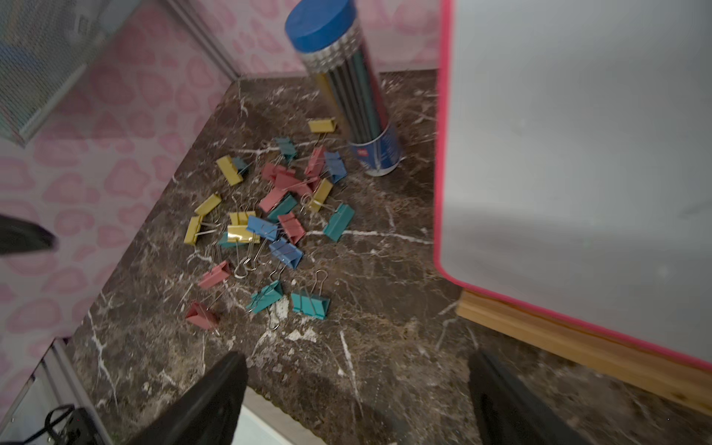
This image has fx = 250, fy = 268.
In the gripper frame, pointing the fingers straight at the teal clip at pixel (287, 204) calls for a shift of 11.2 cm to the left and 7.2 cm down.
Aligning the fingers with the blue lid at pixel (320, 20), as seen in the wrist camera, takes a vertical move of 13.7 cm up.
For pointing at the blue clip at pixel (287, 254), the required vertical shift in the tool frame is down.
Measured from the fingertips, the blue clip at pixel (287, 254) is 29.0 cm away.
